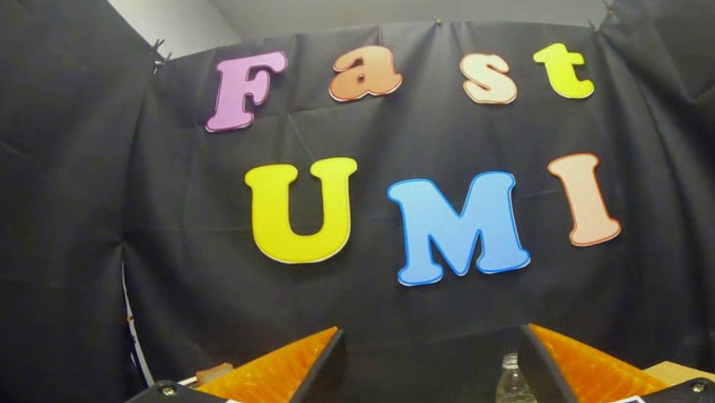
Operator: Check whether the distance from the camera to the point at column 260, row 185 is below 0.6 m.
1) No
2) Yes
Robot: 1) No
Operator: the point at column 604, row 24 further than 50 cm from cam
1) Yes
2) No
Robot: 1) Yes
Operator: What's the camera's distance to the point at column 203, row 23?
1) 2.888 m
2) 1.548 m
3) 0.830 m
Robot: 2) 1.548 m
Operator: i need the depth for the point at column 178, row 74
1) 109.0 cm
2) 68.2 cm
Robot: 1) 109.0 cm
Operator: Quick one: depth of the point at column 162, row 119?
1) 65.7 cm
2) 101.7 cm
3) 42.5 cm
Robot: 2) 101.7 cm
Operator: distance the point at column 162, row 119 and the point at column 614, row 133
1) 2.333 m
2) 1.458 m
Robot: 2) 1.458 m
